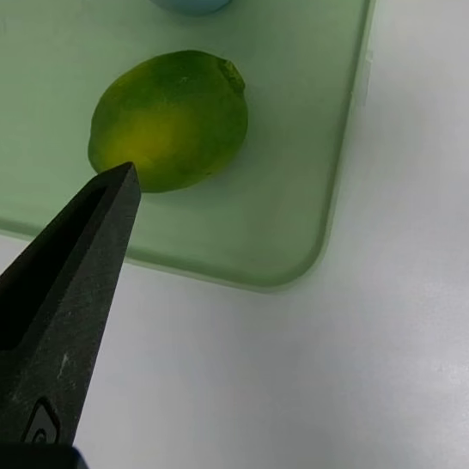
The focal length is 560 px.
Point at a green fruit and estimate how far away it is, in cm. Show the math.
Location: (169, 120)
Opposite edges: (92, 121), (246, 121)
Size in pixels = 246 - 92 = 154 px
True size ≈ 7.5 cm
Distance = focal length × true size / size in pixels = 560 × 7.5 / 154 = 27.3 cm
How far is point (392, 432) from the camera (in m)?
0.299
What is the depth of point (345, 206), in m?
0.308
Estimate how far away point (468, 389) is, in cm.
29.5
